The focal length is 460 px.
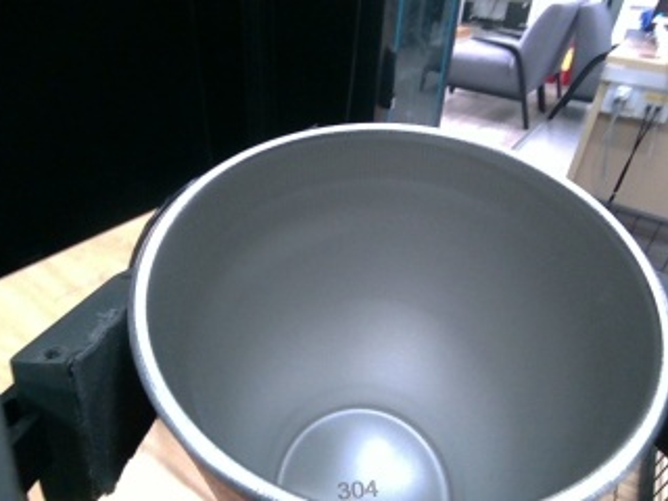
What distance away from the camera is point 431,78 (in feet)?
6.110

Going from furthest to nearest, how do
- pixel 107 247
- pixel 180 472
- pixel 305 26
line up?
pixel 305 26, pixel 107 247, pixel 180 472

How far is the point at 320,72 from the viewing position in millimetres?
1360

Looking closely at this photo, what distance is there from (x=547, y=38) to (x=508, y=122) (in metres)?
0.636

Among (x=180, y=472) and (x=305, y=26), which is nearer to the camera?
(x=180, y=472)

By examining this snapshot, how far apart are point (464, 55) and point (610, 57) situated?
2076 mm

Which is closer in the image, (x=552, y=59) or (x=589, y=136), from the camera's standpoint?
(x=589, y=136)

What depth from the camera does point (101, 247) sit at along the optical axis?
1.673 feet

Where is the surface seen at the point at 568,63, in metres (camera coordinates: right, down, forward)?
(1.903, -1.513, 3.609)

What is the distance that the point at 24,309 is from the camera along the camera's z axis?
420mm

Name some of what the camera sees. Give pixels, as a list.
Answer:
- cup (403, 335)

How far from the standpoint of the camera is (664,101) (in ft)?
4.012

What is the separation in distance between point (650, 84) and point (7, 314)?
4.967 feet

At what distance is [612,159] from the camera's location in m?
1.351

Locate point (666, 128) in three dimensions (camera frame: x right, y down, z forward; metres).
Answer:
(0.937, -0.344, 1.246)

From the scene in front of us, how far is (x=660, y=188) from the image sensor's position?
1.317 metres

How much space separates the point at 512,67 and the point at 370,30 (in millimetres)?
2188

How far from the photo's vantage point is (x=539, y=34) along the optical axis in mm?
3074
